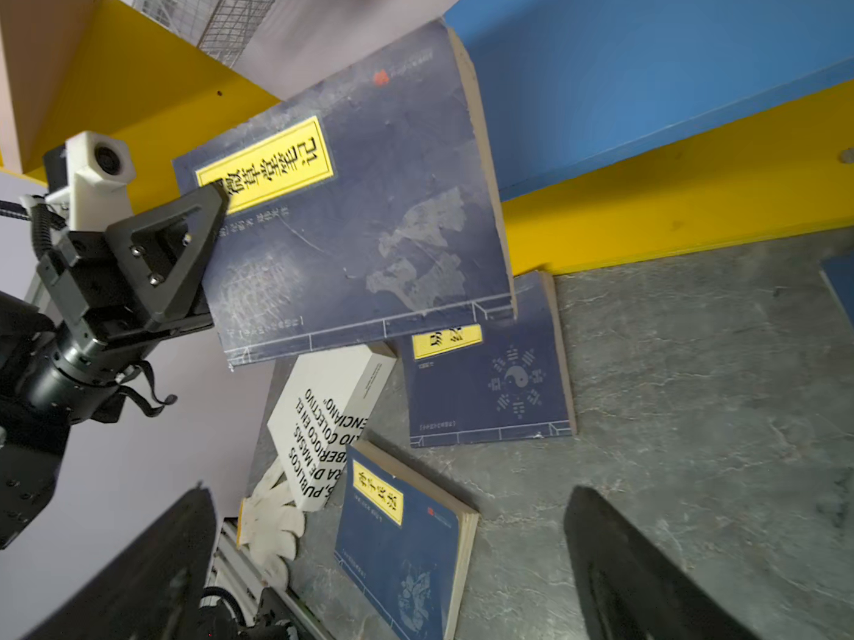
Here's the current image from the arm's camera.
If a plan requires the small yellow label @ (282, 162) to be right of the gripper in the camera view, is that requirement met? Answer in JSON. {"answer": "no"}
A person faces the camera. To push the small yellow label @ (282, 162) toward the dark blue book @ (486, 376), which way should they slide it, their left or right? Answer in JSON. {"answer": "left"}
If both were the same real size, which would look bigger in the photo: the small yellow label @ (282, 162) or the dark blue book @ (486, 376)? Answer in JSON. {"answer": "the small yellow label"}
